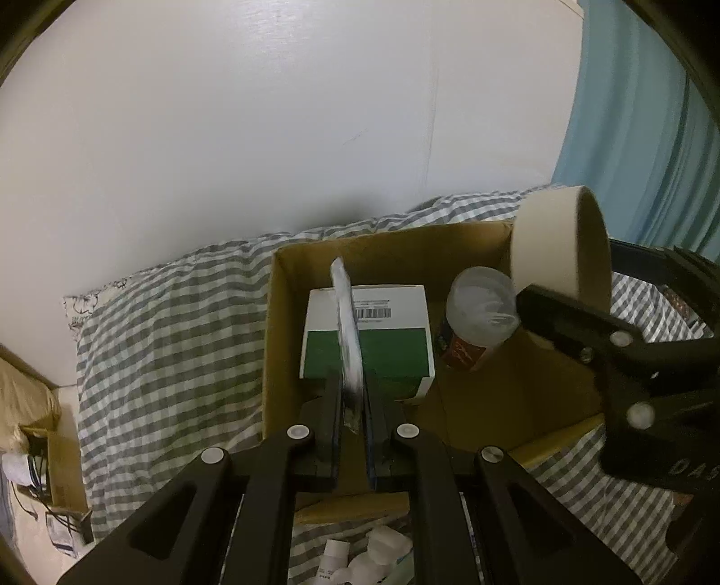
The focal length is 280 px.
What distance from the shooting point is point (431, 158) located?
1.060 ft

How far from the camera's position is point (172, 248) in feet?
0.955

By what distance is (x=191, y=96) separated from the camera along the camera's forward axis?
0.174m

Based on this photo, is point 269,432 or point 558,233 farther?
point 269,432

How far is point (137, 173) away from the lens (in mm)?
204

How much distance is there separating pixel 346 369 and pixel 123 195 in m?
0.309

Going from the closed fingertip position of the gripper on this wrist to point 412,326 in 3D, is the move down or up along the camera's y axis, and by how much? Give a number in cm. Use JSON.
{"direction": "up", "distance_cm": 2.2}

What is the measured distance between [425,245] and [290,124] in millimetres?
188

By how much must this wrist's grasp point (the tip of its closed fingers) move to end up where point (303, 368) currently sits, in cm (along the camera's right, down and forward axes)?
(-3.2, 0.6, 5.3)

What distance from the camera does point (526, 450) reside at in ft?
0.531

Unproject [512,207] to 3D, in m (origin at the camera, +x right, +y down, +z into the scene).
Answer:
(0.226, -0.140, 0.320)

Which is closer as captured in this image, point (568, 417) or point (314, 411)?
point (314, 411)

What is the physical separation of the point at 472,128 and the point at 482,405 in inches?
13.74

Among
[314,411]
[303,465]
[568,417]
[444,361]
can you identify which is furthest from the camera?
[444,361]

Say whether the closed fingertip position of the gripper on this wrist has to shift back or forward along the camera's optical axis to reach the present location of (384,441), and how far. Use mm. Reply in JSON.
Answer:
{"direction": "back", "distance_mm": 53}

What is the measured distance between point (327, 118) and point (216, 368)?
0.273 metres

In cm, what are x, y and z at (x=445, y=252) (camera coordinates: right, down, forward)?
(8.3, -4.8, 22.9)

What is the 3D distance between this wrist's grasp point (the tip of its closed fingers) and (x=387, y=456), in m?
0.060

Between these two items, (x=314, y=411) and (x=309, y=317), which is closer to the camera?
(x=314, y=411)

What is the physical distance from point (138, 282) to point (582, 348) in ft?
1.228

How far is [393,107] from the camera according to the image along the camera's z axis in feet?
0.837

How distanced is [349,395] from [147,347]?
212 millimetres

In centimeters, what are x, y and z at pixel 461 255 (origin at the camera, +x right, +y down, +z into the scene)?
(10.0, -4.7, 23.3)

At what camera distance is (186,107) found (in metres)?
0.181

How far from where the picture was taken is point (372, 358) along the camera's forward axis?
7.18 inches

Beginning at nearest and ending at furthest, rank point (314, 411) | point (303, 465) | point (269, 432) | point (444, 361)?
1. point (303, 465)
2. point (314, 411)
3. point (269, 432)
4. point (444, 361)

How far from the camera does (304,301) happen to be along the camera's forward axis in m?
0.230
